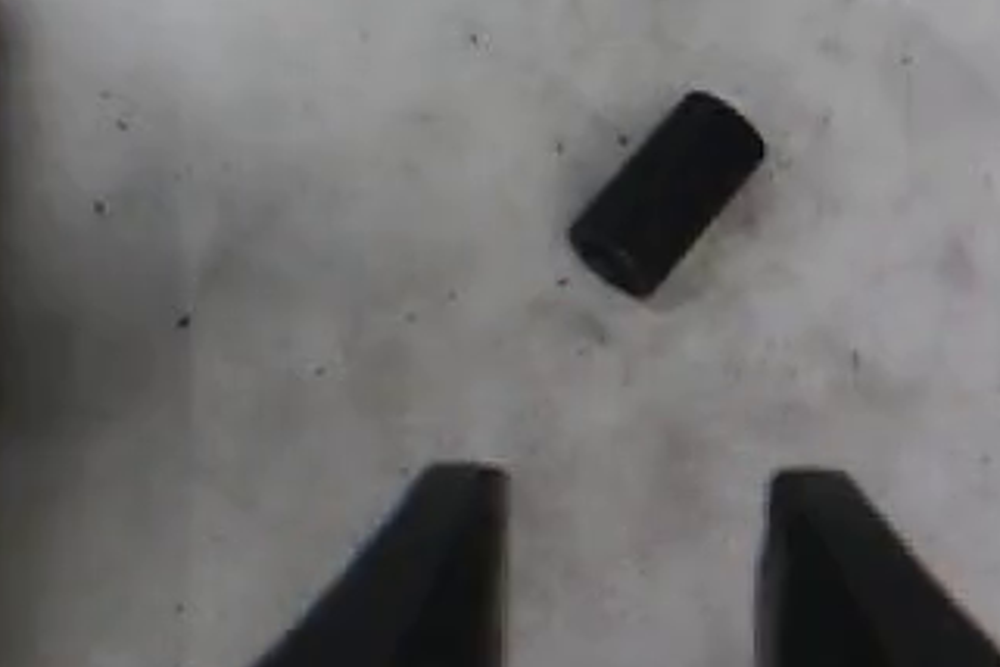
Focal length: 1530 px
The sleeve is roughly 0.016 m across.
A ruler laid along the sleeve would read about 0.033 m.
